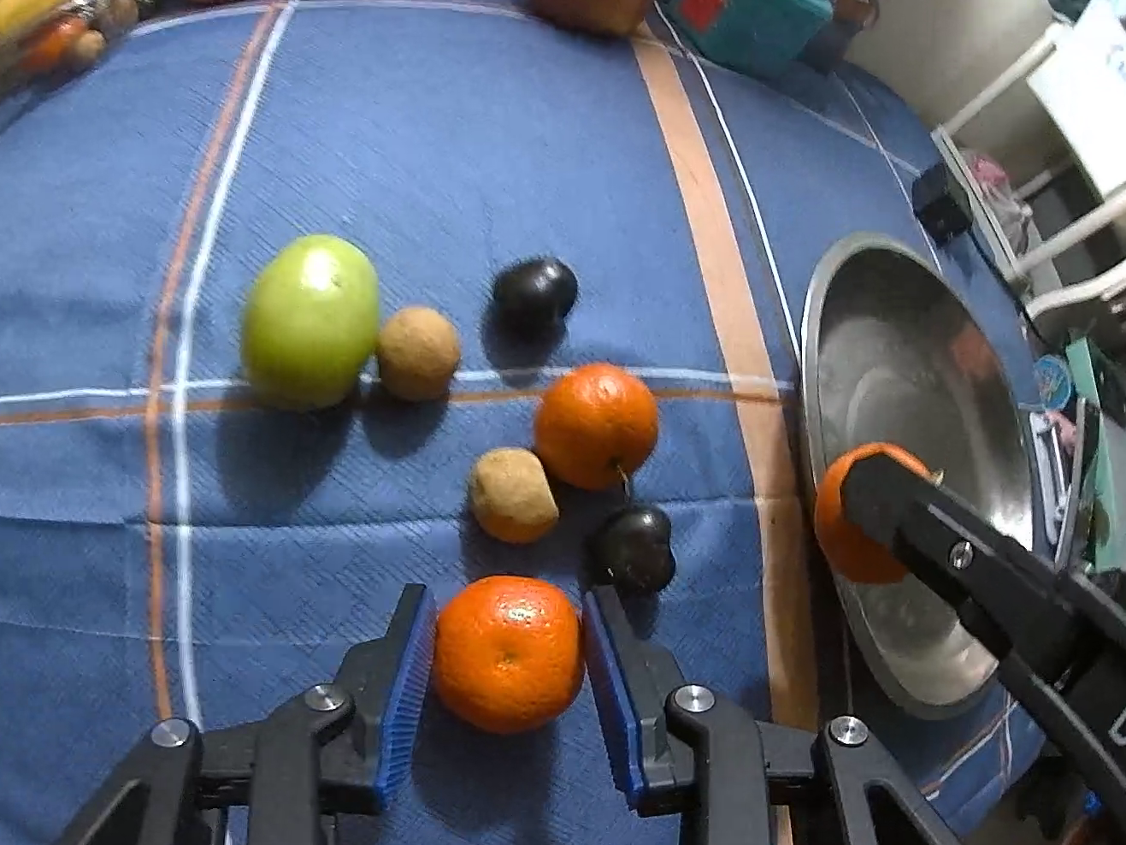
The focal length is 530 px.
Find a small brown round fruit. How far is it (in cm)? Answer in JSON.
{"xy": [419, 346], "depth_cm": 13.8}
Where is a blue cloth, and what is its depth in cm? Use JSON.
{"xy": [67, 531], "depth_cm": 12.1}
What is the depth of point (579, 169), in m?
0.19
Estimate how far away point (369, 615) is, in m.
0.14
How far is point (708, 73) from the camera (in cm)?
23.9
